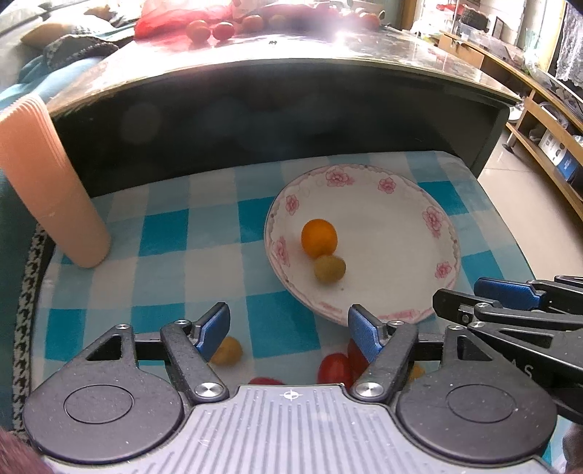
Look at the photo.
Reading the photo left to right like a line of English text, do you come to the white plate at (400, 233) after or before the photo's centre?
after
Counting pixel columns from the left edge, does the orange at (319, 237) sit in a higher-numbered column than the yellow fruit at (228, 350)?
yes
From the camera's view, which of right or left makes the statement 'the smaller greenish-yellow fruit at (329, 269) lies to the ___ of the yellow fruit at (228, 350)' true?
right
